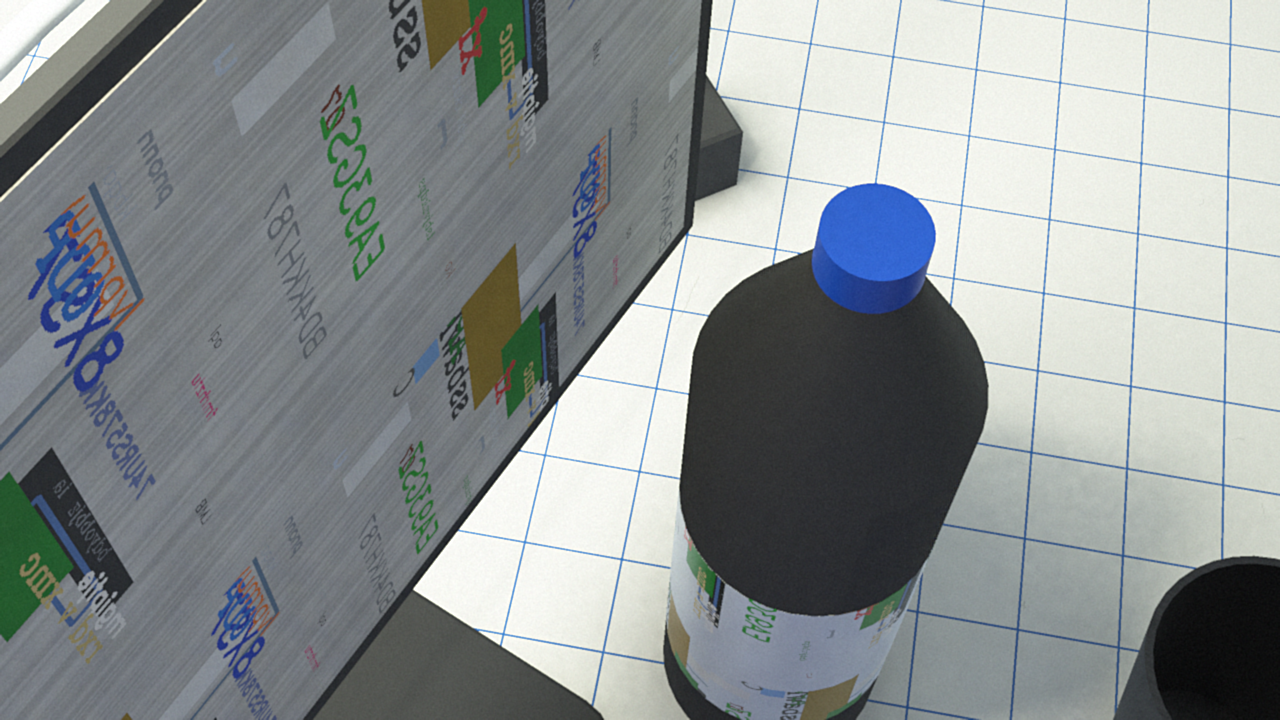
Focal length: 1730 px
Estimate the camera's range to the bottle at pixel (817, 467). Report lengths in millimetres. It's roughly 480 mm from the lens.
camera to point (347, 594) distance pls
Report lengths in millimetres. It's 553 mm away.
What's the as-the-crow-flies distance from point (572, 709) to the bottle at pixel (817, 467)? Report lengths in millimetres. Roughly 247 mm.
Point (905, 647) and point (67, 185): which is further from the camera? Point (905, 647), I'd say.
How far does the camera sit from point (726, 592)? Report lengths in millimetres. It's about 565 mm away.
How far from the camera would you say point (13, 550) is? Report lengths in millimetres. Approximately 361 mm.
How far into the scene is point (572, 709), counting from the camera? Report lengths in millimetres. That's 688 mm.
